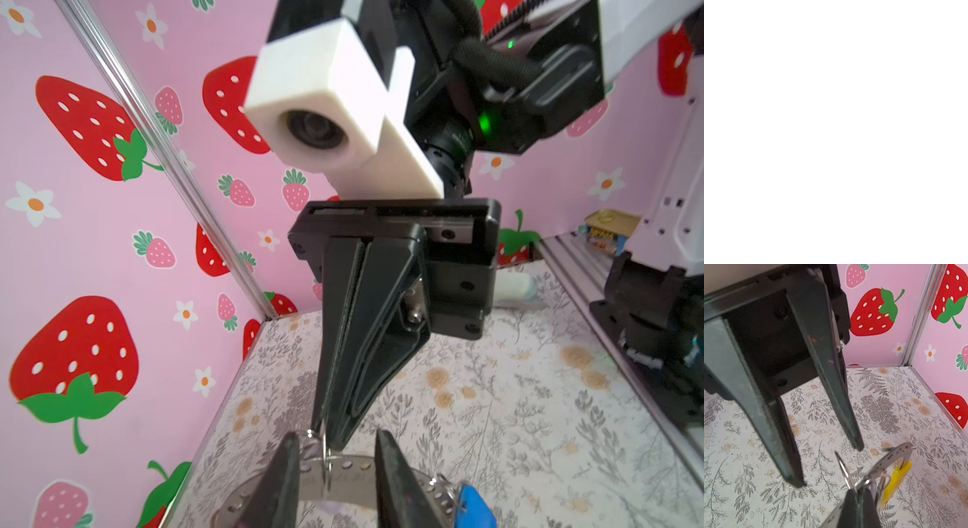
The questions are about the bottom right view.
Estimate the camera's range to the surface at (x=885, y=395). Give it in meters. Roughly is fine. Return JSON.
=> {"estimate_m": 0.69}
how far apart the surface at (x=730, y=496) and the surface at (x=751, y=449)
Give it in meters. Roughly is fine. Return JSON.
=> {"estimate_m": 0.10}
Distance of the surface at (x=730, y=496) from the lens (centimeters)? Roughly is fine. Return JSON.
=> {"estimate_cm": 44}
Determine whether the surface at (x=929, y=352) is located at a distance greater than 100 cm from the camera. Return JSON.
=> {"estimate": false}
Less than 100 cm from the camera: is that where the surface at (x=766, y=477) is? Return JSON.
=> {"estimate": true}
